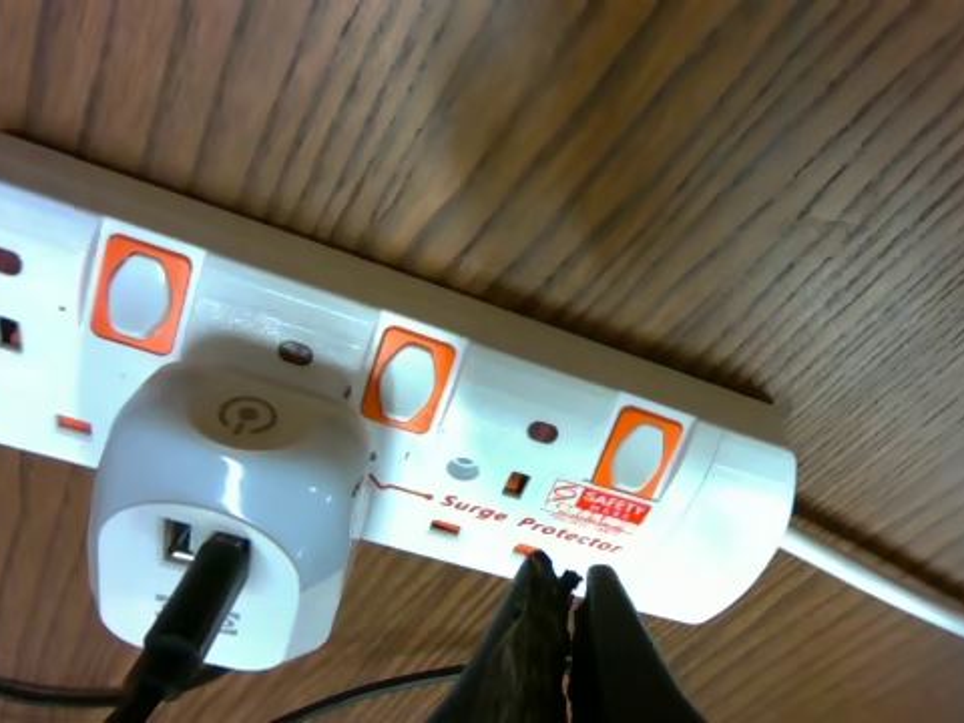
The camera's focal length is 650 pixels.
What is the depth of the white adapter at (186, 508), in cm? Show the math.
True size ≈ 4.5 cm
Opposite edges: (96, 486), (349, 548)
Size in pixels = √((349 - 96)² + (548 - 486)²) = 260 px
Distance = focal length · true size / size in pixels = 650 · 4.5 / 260 = 11.2 cm
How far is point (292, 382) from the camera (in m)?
0.137
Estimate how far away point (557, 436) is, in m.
0.149
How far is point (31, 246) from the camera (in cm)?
12.3
